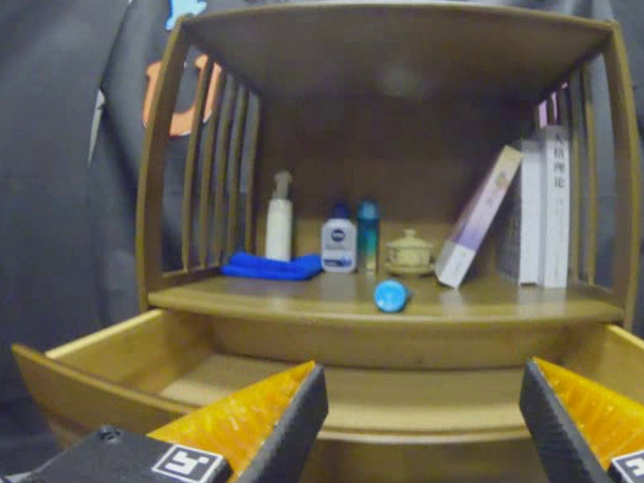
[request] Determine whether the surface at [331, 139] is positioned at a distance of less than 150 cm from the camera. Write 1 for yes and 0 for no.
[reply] 1
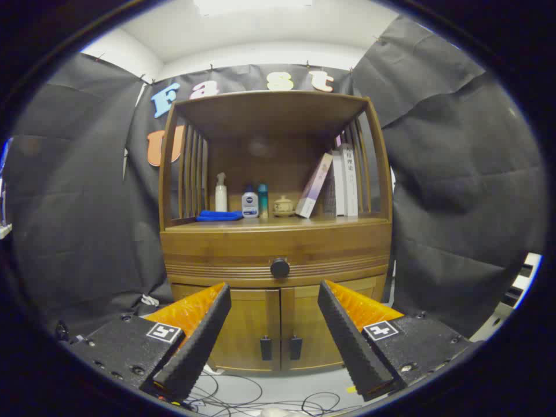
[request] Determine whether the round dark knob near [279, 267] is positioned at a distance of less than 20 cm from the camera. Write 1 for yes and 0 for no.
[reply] 0
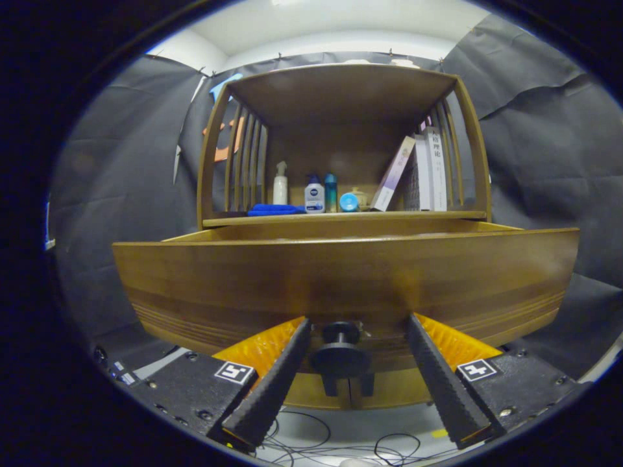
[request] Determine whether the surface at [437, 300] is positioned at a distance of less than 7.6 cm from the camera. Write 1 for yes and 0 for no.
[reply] 0
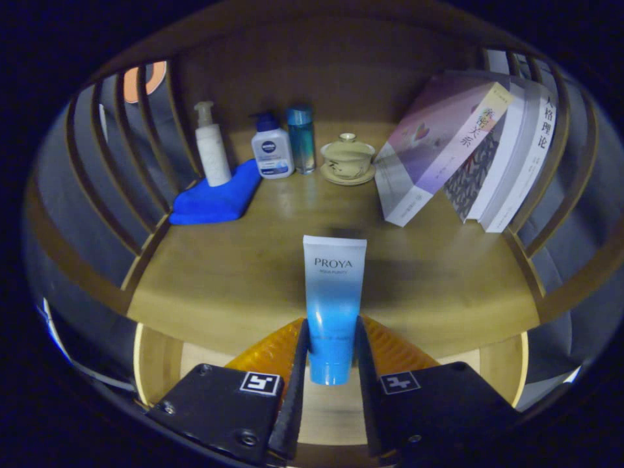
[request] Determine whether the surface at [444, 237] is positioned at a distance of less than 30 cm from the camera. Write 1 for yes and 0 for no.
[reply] 1
